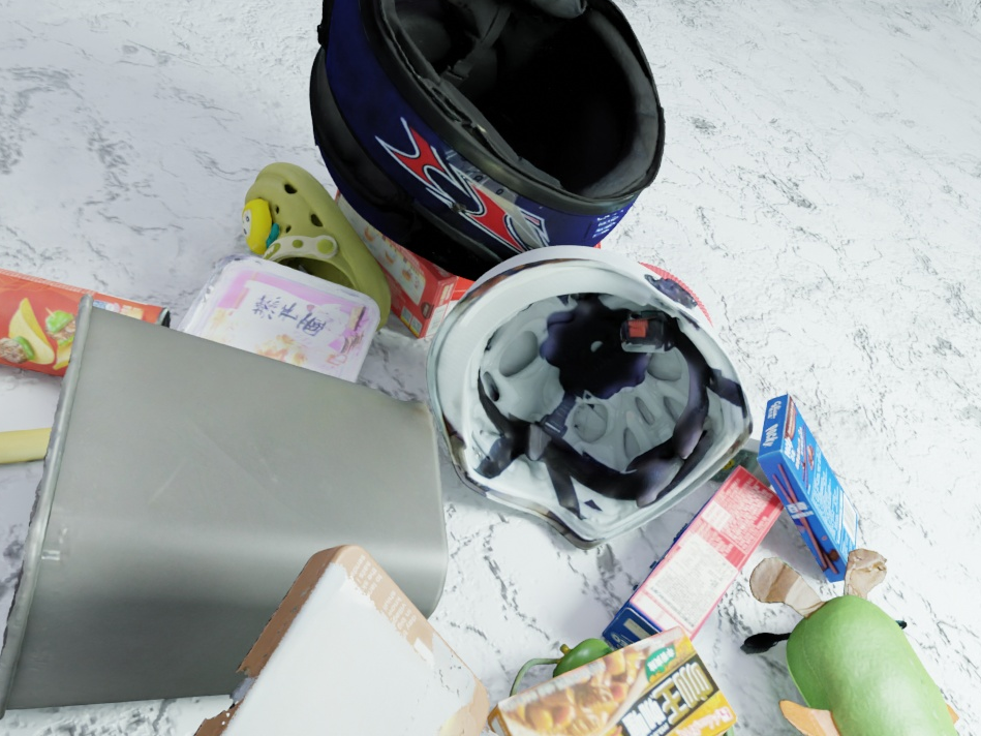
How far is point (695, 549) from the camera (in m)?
0.751
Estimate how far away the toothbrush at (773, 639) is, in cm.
81.1
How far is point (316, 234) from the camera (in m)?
0.796
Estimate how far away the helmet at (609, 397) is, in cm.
76.8
